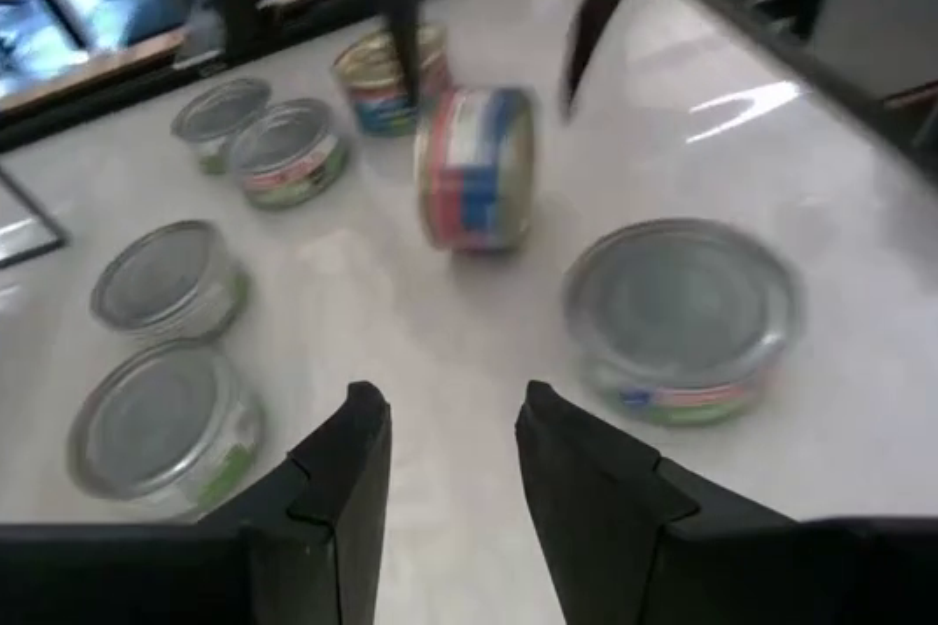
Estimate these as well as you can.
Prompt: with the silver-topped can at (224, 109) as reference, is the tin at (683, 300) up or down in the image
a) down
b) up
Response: a

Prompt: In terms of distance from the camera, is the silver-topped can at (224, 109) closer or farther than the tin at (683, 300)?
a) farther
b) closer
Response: a

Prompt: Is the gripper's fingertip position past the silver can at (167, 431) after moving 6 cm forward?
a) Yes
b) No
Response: b

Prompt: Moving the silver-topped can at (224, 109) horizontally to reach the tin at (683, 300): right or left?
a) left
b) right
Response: b

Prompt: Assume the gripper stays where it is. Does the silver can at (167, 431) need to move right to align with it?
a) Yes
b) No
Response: a

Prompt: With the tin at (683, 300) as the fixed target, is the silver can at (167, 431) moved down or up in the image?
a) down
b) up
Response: b

